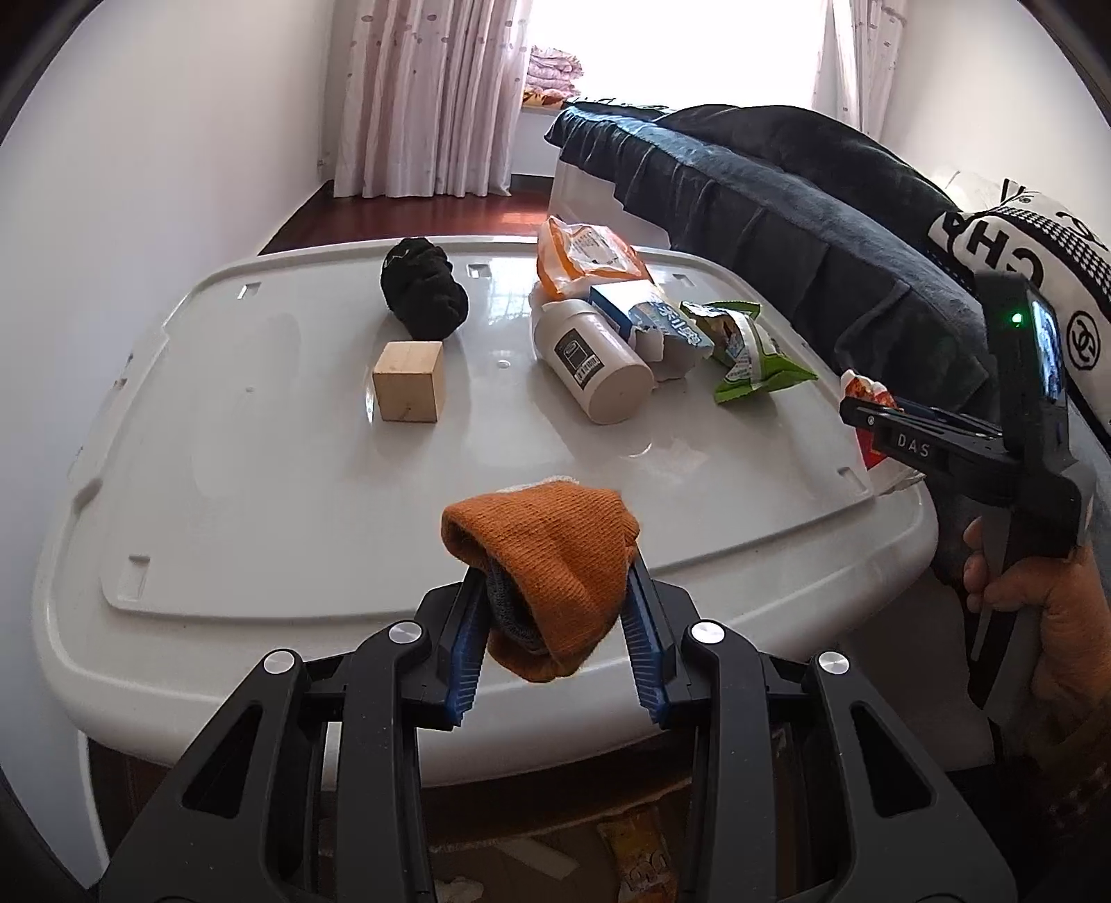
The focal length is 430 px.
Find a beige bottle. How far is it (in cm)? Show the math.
Pixel: (596, 365)
Edges: (561, 380), (618, 336)
Apparent size = sqrt((618 - 561)^2 + (380 - 336)^2) = 72 px
Actual size ≈ 4.3 cm
Distance = focal length * actual size / apparent size = 430 * 4.3 / 72 = 25.7 cm
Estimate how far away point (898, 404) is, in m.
0.221
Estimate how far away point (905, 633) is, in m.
0.310
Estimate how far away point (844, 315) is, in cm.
35.1
